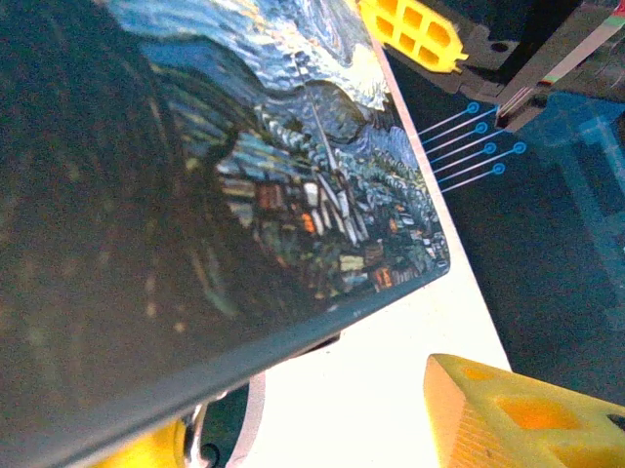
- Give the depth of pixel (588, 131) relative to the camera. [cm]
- 55.6 cm.
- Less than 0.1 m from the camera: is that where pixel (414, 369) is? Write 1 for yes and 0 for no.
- 0
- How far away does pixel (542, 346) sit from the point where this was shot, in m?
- 0.601 m.
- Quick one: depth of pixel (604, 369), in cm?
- 56.3 cm.
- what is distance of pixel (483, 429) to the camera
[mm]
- 63 mm.
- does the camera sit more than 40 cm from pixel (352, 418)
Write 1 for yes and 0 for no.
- 0
